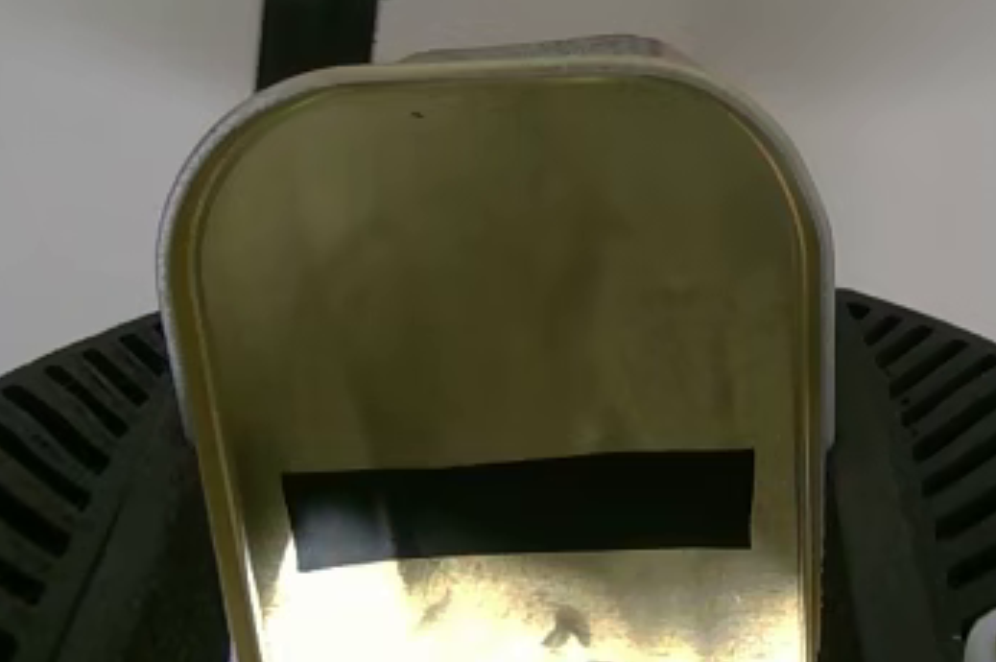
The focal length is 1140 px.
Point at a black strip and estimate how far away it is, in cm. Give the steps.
Pixel: (617, 502)
Endpoints: (290, 519), (750, 497)
Size in pixels = √((750 − 290)² + (519 − 497)²) = 461 px
Physical size ≈ 3.9 cm
Depth = focal length × physical size / size in pixels = 1140 × 3.9 / 461 = 9.6 cm
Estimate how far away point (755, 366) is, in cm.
9.4
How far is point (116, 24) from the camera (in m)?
0.182
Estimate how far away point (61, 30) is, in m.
0.182
